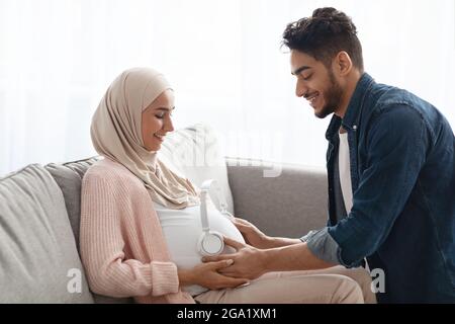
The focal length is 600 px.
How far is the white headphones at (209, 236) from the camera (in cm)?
151.6
